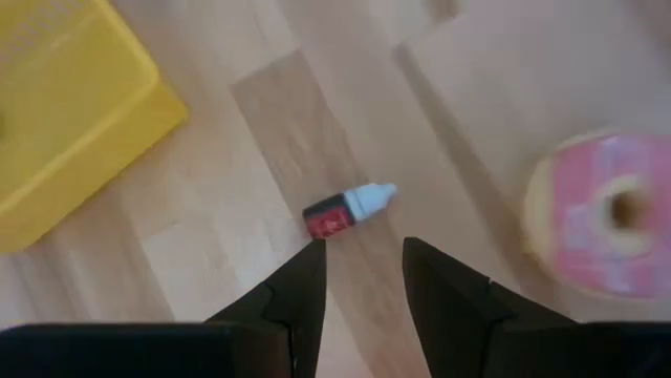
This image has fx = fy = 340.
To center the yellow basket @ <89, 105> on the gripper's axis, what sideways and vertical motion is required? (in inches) Go 6.0 in left and 1.4 in up.
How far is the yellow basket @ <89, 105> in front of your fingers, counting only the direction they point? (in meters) Roughly 0.101 m ahead of the tips.
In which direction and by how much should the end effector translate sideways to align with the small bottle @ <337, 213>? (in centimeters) 1.1 cm left, approximately.
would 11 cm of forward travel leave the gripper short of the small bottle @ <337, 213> no
